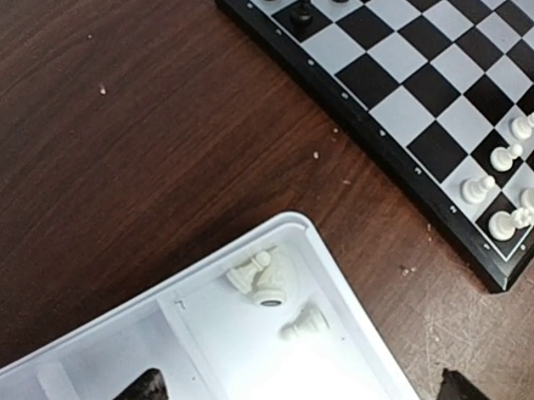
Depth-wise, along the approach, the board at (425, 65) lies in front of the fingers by 21.3 cm.
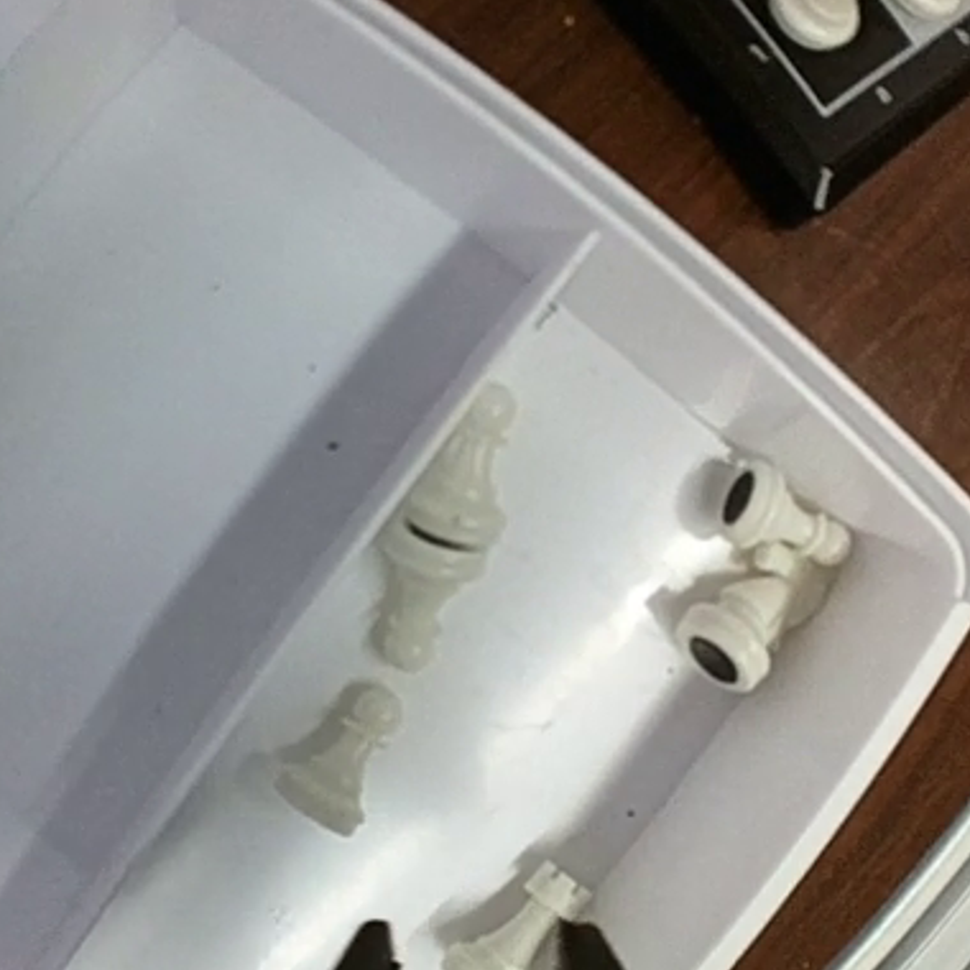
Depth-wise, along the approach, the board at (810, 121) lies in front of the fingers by 9.2 cm.
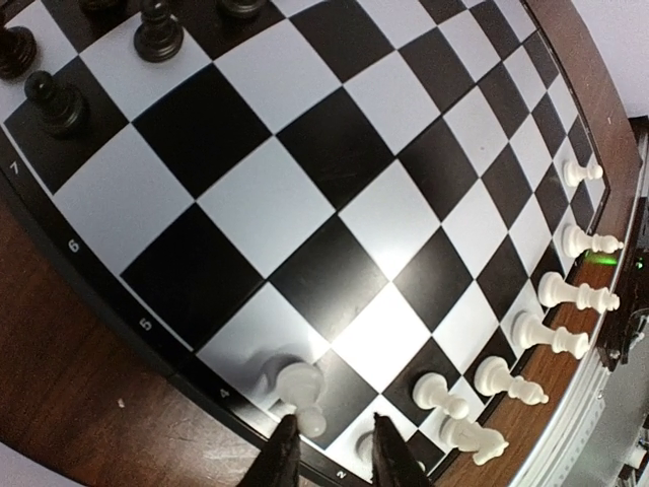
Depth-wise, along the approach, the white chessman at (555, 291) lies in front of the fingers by 7.2 cm.
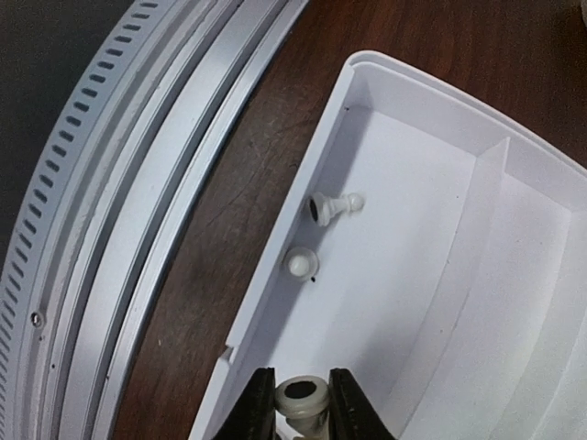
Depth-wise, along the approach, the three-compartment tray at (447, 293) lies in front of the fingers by 4.5 cm.
